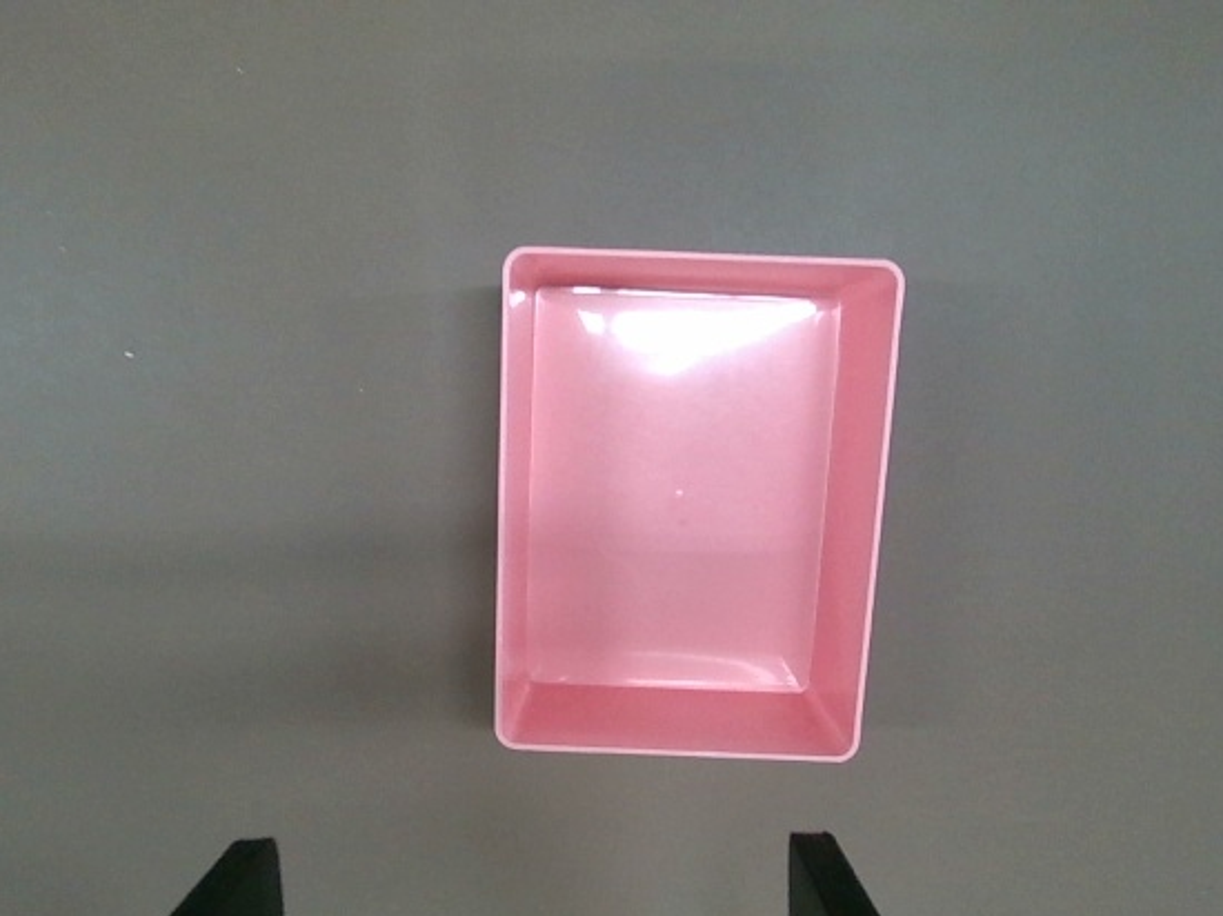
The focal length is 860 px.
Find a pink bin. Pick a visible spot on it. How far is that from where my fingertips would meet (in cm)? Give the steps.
Where the fingertips would meet: at (535, 850), depth ~ 16.4 cm
Pink bin: at (699, 401), depth ~ 62.5 cm
Forward = object depth - fingertip depth = 62.5 - 16.4 = 46.1 cm
Right of the fingertips ~ 8.8 cm
Down from the fingertips ~ -15.8 cm
Distance = sqrt(forward**2 + right**2 + down**2) = sqrt(46.1**2 + 8.8**2 + (-15.8)**2) = 49.5 cm
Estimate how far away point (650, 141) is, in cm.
59.2
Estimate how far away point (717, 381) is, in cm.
62.2
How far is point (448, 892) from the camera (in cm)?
70.2
